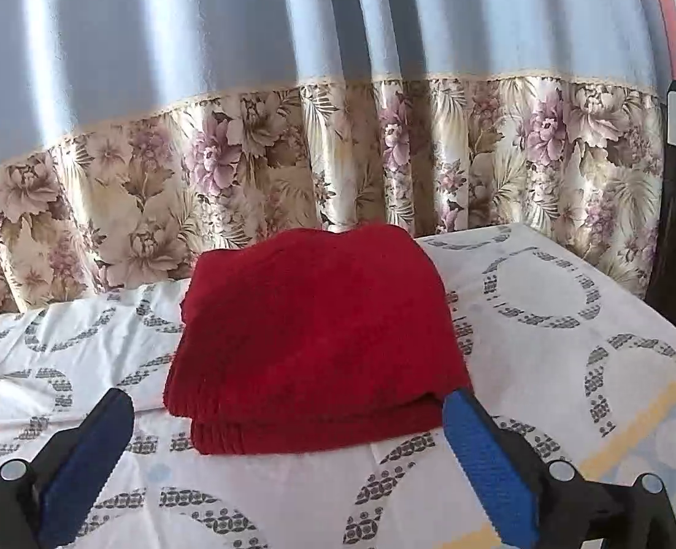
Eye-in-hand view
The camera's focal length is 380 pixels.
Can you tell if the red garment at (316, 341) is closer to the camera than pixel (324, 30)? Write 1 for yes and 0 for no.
1
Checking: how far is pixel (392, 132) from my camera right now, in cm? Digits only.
59.3
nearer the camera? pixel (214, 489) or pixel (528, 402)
pixel (214, 489)
